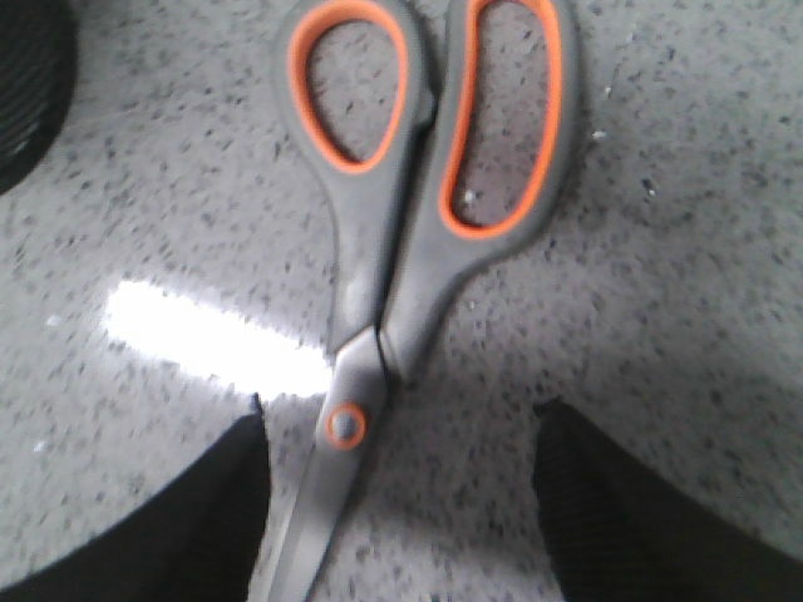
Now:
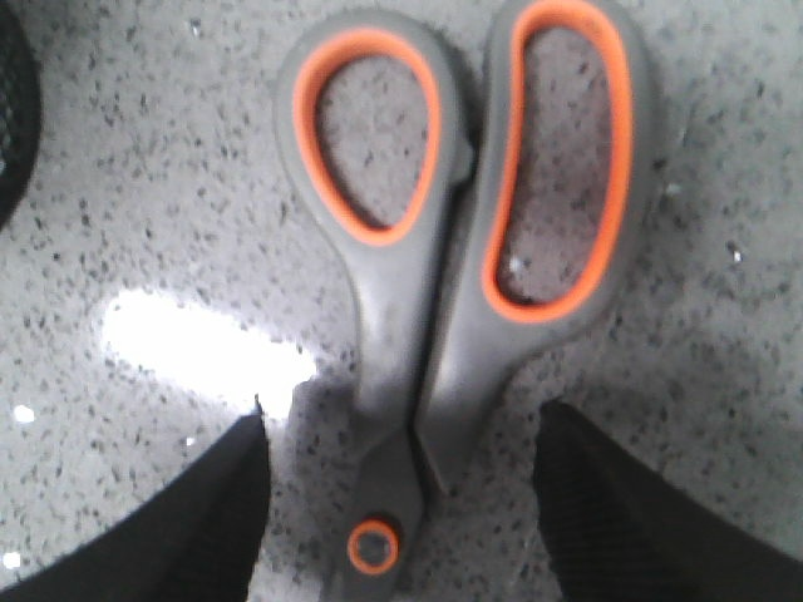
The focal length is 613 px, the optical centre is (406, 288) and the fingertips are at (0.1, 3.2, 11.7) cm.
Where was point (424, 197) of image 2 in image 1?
[393, 135]
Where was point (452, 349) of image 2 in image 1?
[413, 261]
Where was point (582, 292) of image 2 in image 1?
[520, 214]
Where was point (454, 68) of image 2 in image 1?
[421, 30]
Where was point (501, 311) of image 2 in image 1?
[453, 229]
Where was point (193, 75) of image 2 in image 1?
[206, 35]
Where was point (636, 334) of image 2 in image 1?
[566, 254]
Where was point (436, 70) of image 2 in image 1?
[405, 31]
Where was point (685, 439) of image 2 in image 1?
[605, 342]
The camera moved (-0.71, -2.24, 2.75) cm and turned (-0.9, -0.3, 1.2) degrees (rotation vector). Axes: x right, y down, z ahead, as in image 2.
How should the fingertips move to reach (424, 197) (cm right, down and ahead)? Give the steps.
Match in image 1: (393, 135)
Lens distortion: small
Corrected for the turn = (393, 135) rotated by (0.9, 0.3, -1.2) degrees = (393, 125)
Shift in y = 125 - 197 = -72 px
Pixels from centre = 125 - 288 = -163 px
Depth = (focal length × move down - pixels from centre × move ahead) / shift = (613 × (-2.24) - (-163) × 2.75) / (-72) = (-1373.12 - (-448.25)) / (-72) = -924.87 / (-72) = 12.8 cm
Right of the camera = (x - centre x) × depth / focal length = (424 - 406) × 12.8 / 613 = 0.4 cm
Down from the camera = (y - centre y) × depth / focal length = (197 - 288) × 12.8 / 613 = -1.9 cm
Offset = (right, down, depth) - fingertips = (0.4, -1.9, 12.8) - (0.1, 3.2, 11.7) = (0.3, -5.1, 1.1) cm
Between the fingers? no
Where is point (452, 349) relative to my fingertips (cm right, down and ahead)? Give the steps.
Match in image 1: (413, 261)
Lens distortion: small
Corrected for the turn = (413, 261) rotated by (0.9, 0.3, -1.2) degrees = (416, 251)
Shift in y = 251 - 349 = -98 px
Pixels from centre = 251 - 288 = -37 px
Depth = (focal length × move down - pixels from centre × move ahead) / shift = (613 × (-2.24) - (-37) × 2.75) / (-98) = (-1373.12 - (-101.75)) / (-98) = -1271.37 / (-98) = 13.0 cm
Right of the camera = (x - centre x) × depth / focal length = (452 - 406) × 13.0 / 613 = 1.0 cm
Down from the camera = (y - centre y) × depth / focal length = (349 - 288) × 13.0 / 613 = 1.3 cm
Offset = (right, down, depth) - fingertips = (1.0, 1.3, 13.0) - (0.1, 3.2, 11.7) = (0.9, -1.9, 1.3) cm
Between the fingers? no
